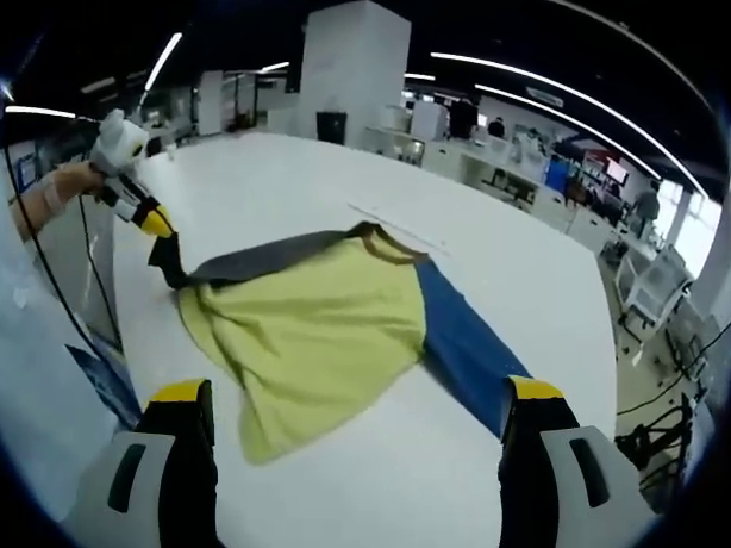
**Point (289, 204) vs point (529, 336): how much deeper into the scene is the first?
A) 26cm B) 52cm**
A

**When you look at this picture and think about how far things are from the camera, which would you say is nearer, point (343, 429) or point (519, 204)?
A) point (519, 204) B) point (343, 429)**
B

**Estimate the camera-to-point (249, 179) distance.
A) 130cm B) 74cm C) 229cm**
B

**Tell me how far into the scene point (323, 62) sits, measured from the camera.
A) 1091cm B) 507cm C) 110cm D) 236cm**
D

